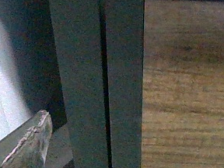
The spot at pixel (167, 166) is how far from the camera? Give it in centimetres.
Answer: Roughly 29.8 centimetres from the viewpoint.
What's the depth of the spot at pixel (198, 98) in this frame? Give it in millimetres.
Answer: It's roughly 243 millimetres from the lens.
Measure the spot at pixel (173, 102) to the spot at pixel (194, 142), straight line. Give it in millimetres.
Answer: Around 52 millimetres, point to point.
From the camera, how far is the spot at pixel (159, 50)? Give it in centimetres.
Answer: Close to 21.7 centimetres.
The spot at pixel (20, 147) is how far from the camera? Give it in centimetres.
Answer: The camera is 8.4 centimetres from the spot at pixel (20, 147).
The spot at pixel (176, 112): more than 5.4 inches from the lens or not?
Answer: yes
